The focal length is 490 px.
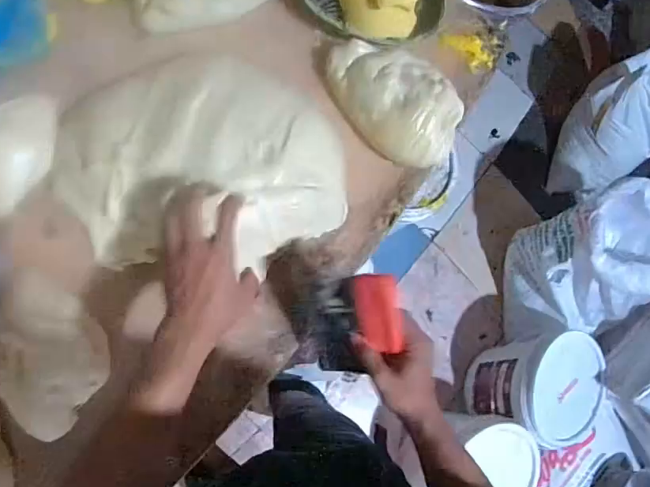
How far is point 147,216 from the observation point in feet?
1.824

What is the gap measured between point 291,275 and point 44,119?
16.18 inches

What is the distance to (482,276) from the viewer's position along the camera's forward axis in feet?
5.098

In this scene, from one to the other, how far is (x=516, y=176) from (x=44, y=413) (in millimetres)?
1646

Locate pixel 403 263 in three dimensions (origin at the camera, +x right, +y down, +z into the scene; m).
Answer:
(0.249, 0.060, 1.524)

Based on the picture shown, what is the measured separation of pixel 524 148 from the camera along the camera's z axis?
169.7 cm

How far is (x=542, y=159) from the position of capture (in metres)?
1.676

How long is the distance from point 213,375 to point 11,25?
2.073 ft

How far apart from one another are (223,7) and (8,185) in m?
0.399

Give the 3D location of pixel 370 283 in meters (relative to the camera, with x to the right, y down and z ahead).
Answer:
(0.049, 0.042, 0.518)

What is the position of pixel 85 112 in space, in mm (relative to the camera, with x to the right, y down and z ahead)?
(-312, -184, 581)

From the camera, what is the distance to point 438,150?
65.9 centimetres

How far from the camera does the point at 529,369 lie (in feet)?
3.796

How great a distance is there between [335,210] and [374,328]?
17.7 centimetres

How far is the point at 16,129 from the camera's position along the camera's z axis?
56.8 centimetres

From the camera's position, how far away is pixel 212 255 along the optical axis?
44.8 centimetres

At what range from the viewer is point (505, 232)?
160.0cm

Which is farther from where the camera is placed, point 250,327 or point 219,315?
point 250,327

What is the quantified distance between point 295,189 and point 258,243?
82 millimetres
